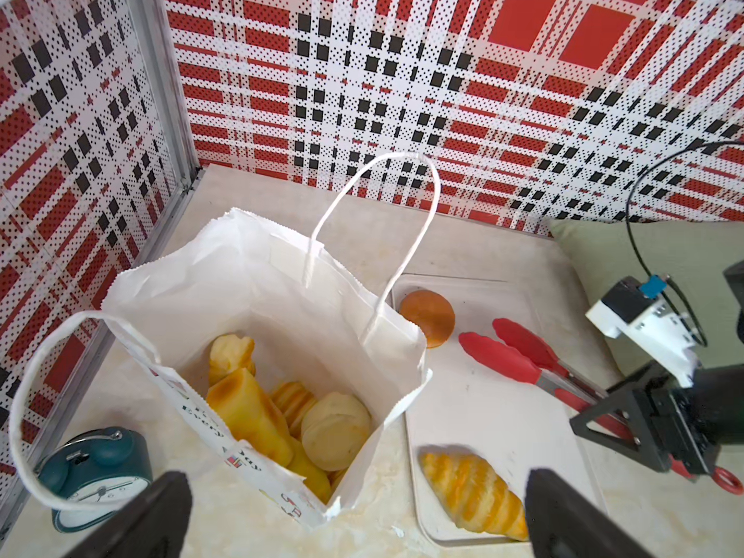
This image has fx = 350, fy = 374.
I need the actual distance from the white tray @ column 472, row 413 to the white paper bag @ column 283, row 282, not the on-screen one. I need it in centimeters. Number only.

35.1

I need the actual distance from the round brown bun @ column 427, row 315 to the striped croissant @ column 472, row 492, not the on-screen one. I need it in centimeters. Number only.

22.9

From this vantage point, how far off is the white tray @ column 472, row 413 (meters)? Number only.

0.521

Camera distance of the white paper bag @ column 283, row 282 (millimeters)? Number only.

344

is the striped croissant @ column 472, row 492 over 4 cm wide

Yes.

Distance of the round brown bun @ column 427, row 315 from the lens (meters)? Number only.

0.547

